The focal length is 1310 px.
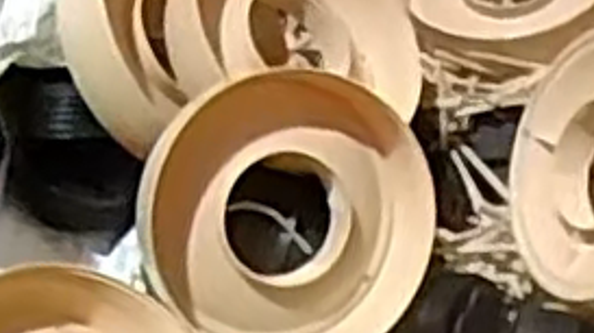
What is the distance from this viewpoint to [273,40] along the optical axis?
2.495 feet

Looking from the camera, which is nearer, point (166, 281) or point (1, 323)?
point (1, 323)

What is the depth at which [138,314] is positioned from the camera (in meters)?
0.659

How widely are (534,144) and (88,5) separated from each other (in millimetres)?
262

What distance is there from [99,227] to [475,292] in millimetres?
212

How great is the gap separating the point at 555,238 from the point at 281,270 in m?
0.151

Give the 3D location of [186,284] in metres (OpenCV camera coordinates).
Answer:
(-0.059, 0.063, 0.700)

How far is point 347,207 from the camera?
712 mm

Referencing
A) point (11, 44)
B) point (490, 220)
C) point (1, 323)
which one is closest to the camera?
point (1, 323)

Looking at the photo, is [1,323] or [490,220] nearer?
[1,323]

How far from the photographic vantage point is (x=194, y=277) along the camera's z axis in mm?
701

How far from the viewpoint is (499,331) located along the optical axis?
28.86 inches

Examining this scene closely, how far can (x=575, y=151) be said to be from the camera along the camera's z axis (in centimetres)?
72.7

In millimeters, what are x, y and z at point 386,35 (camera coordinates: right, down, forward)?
(55, -80, 816)

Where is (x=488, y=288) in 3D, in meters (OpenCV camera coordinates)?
(0.109, 0.070, 0.749)

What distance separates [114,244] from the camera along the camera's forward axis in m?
0.726

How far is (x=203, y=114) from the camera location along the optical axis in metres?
0.696

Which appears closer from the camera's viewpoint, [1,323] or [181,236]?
[1,323]

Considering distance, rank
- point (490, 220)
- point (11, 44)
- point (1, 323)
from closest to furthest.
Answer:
point (1, 323)
point (11, 44)
point (490, 220)

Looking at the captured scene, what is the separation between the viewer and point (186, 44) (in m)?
0.722

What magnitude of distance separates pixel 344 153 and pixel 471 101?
0.593 ft

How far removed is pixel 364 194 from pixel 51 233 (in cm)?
17.1

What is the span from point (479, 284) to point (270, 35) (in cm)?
18.5
